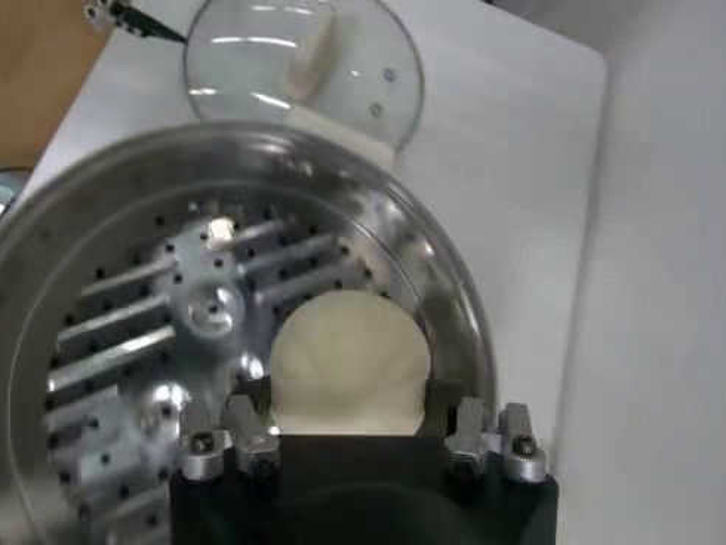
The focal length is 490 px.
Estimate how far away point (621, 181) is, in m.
0.556
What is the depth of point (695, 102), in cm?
48.5
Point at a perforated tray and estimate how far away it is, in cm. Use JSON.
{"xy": [142, 341], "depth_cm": 32.1}
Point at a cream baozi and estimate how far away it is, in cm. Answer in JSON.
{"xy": [347, 359], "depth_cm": 21.8}
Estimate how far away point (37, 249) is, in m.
0.286
